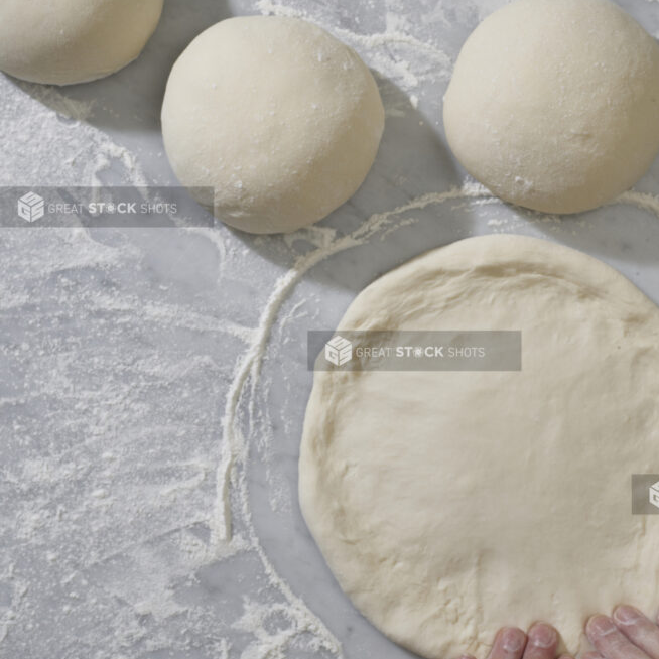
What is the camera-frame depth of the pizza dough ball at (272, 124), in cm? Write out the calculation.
Opposite edges: (160, 124), (385, 124)
True size parallel to the image plane ~ 11.2 cm
Apparent size = 385 - 160 = 225 px
Focal length ~ 930 px
Depth = focal length * true size / apparent size = 930 * 11.2 / 225 = 46.3 cm
